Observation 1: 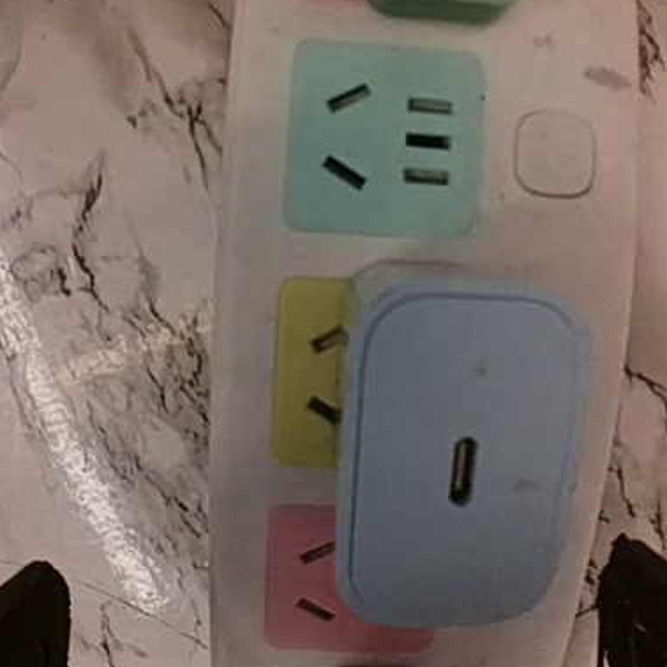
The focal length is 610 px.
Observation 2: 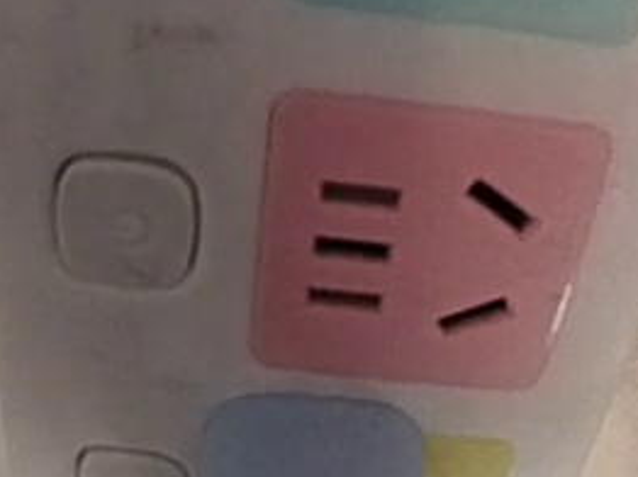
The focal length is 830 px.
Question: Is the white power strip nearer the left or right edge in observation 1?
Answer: right

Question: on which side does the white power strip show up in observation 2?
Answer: left

